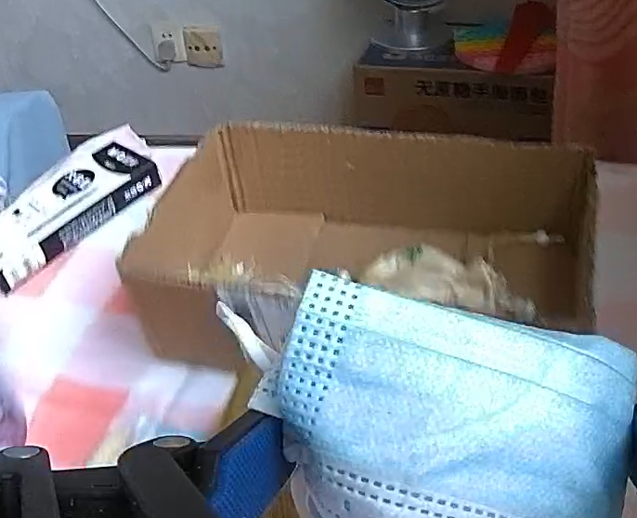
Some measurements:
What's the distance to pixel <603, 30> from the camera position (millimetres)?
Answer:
742 millimetres
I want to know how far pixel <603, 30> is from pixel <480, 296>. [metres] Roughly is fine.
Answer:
0.58 metres
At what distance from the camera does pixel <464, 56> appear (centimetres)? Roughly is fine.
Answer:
104 centimetres
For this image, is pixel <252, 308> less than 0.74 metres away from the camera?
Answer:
yes
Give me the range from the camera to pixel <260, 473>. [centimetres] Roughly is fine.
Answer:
11 centimetres
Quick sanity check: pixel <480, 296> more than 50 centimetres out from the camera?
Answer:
no
